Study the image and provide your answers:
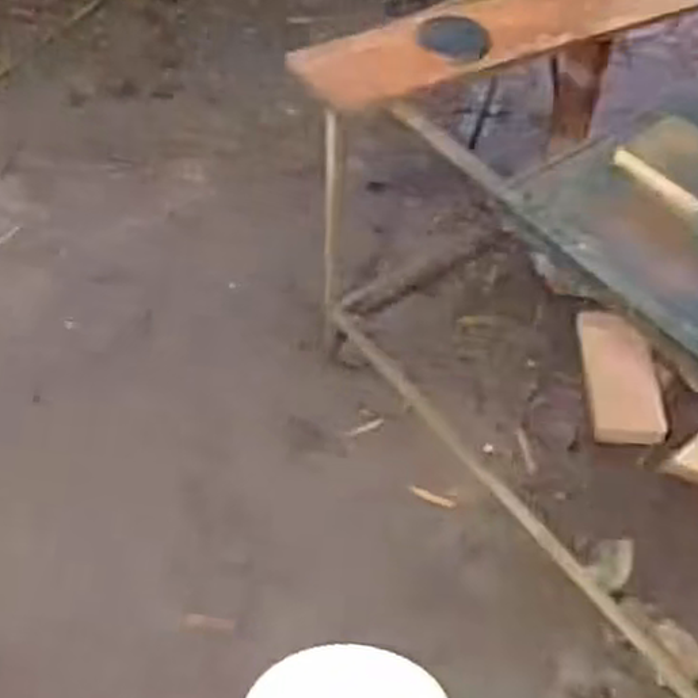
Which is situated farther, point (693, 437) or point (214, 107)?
point (214, 107)

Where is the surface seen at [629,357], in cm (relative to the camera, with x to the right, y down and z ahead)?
(60.4, 1.1, 212.0)

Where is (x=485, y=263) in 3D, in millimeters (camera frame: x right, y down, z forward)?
(314, -200, 2205)

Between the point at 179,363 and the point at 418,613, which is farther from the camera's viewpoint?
the point at 179,363

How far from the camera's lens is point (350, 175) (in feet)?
7.80

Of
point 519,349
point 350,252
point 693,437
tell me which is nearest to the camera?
point 693,437

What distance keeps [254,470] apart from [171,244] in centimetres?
67.0

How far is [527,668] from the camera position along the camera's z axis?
161.3 cm

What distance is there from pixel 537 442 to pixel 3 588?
1026 millimetres

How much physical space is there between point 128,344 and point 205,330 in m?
0.17

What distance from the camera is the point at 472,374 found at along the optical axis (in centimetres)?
203.4

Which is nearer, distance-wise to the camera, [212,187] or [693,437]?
[693,437]

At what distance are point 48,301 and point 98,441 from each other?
61.7 cm

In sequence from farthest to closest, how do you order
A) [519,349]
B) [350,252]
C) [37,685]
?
[350,252]
[519,349]
[37,685]

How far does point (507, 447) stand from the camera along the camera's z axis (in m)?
1.93

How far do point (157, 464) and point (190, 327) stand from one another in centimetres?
43.9

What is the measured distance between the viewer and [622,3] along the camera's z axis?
4.912ft

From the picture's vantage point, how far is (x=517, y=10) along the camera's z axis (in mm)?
1459

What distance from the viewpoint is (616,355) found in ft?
6.93

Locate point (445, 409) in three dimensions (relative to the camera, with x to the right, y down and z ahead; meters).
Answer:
(0.190, 0.117, 1.950)

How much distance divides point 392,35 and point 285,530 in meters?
0.88

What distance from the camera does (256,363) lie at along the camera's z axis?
2049mm

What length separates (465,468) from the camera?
184.7 cm
